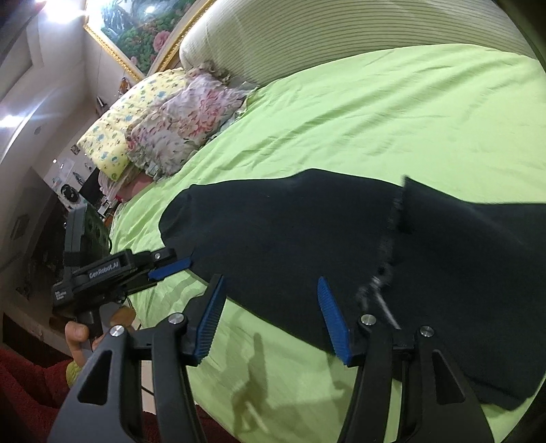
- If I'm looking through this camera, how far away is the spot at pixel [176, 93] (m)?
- approximately 0.582 m
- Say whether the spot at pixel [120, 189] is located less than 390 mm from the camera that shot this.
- no
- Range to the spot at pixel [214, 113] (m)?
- approximately 0.586 m
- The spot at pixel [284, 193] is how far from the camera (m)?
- approximately 0.236 m
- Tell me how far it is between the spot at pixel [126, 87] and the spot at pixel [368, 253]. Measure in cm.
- approximately 201.3 cm
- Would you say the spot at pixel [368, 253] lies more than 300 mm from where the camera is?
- no
